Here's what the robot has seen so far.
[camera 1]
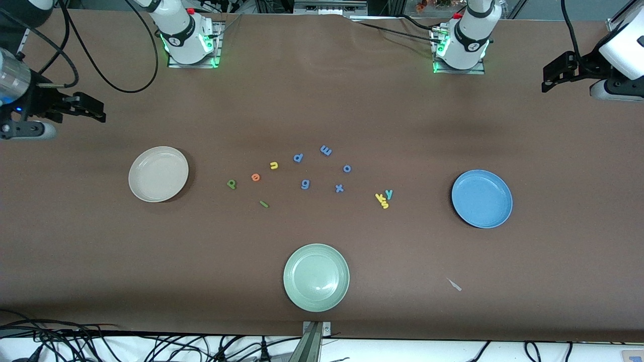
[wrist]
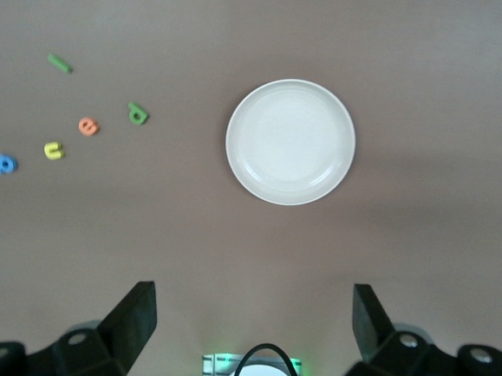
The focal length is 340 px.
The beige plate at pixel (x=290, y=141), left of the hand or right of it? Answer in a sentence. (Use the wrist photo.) For the beige plate at pixel (x=290, y=141), it's right.
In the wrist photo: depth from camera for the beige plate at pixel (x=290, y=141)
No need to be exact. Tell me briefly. Roughly 0.53 meters from the viewpoint.
